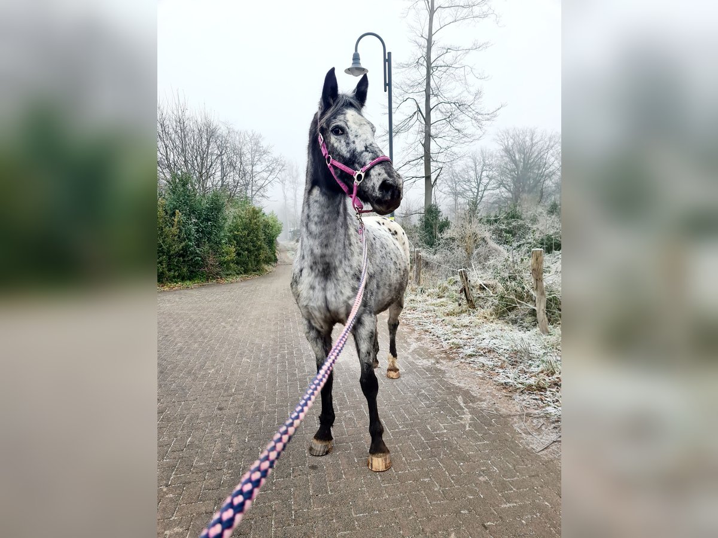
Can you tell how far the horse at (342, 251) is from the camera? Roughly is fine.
7 ft
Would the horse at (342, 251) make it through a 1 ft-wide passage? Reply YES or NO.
NO
